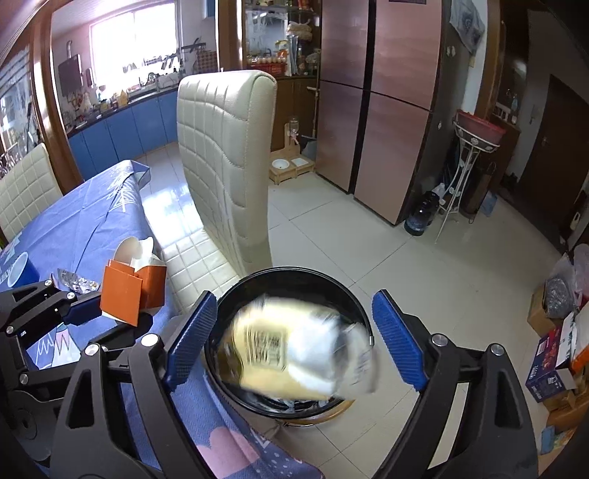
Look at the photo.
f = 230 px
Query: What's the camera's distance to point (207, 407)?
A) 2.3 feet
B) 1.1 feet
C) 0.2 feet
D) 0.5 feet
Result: D
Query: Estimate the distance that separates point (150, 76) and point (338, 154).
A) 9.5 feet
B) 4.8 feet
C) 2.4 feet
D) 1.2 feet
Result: A
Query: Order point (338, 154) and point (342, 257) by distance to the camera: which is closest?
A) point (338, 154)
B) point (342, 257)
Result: B
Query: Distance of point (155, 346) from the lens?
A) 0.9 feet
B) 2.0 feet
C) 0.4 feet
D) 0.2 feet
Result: D
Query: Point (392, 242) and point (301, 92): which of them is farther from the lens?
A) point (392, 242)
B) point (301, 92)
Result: B
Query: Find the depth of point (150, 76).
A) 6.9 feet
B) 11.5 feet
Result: A
